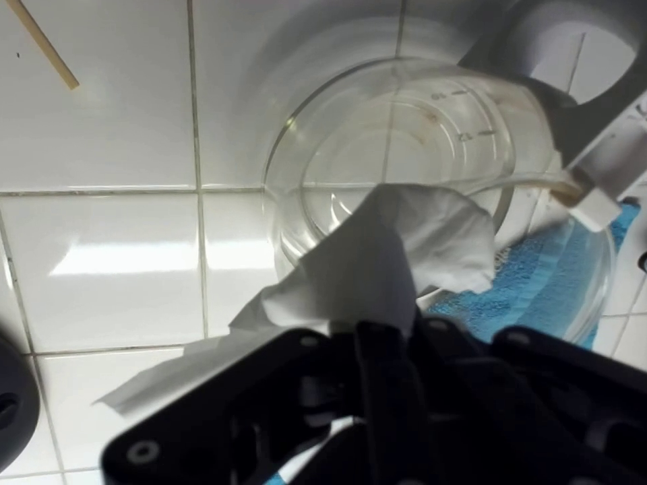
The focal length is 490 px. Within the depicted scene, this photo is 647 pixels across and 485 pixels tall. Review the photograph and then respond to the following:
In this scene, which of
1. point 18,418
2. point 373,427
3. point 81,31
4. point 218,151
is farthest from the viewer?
point 18,418

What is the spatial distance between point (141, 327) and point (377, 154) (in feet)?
0.625

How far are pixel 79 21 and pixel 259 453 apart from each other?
0.230 meters

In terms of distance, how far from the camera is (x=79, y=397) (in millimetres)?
339

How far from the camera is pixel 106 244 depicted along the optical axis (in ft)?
0.956

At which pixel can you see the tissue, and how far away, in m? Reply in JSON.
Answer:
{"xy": [363, 277], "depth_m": 0.147}

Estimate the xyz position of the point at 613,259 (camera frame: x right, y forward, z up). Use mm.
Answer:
(213, 379, -13)

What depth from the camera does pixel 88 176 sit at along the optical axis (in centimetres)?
27.1

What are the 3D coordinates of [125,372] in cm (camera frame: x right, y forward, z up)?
(-13.9, 33.7, -9.1)

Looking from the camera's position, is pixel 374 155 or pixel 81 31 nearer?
pixel 81 31

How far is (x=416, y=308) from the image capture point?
141 millimetres

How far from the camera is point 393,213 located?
0.157 metres

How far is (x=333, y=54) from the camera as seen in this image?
27.0 centimetres

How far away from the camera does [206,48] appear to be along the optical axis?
0.836 ft

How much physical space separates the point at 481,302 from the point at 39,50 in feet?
1.017

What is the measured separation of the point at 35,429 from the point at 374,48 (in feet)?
1.126

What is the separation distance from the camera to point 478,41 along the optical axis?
0.284 m

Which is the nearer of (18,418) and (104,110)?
(104,110)
